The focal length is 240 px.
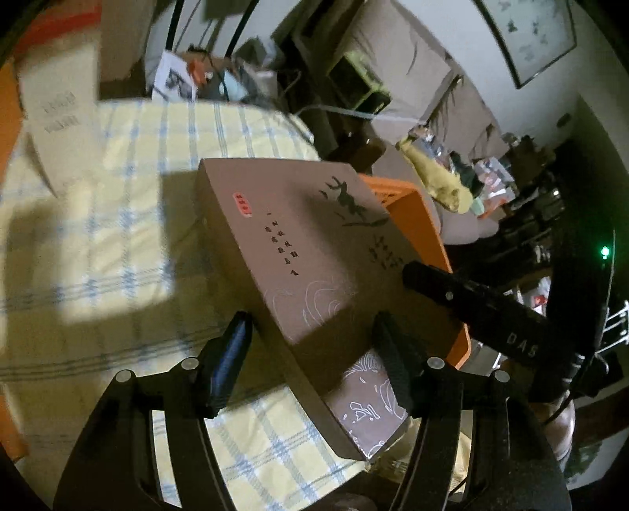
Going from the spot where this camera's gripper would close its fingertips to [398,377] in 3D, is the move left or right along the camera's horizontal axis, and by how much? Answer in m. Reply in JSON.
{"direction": "right", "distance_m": 0.033}

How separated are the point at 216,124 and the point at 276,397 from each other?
0.25m

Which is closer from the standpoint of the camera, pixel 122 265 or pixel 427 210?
pixel 122 265

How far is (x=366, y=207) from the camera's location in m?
0.20

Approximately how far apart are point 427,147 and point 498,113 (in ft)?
4.82

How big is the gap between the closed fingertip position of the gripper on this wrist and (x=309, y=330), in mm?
21

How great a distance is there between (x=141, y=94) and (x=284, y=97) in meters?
0.37

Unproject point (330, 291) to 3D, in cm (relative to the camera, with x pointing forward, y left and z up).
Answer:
(12.8, -1.0, -2.0)

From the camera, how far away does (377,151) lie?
16.30 inches

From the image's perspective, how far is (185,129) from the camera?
189mm

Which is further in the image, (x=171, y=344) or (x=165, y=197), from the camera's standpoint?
(x=165, y=197)

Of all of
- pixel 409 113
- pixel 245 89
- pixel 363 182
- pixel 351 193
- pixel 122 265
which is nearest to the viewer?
pixel 122 265

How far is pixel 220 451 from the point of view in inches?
4.30

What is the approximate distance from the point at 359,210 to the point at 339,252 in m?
0.06

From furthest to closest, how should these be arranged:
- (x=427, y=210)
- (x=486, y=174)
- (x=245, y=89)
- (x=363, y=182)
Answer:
1. (x=486, y=174)
2. (x=245, y=89)
3. (x=427, y=210)
4. (x=363, y=182)

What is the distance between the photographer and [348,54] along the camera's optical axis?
377 millimetres

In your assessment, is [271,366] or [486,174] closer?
[271,366]

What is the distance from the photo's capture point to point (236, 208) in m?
0.13

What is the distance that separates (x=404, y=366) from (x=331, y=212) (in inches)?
4.59

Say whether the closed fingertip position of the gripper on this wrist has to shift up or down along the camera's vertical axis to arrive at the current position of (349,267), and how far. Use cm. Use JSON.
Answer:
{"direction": "up", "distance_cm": 2.7}

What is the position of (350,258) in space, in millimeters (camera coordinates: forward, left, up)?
(151, -24, -3)

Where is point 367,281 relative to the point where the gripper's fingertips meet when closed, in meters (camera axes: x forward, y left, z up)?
(0.015, -0.034, 0.018)

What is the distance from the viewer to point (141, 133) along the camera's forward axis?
6.34 inches

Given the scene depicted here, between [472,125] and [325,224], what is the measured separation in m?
1.50

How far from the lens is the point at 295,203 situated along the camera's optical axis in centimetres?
15.5

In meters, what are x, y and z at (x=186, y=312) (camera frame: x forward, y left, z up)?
(0.139, 0.081, -0.038)

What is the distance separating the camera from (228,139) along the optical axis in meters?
0.21
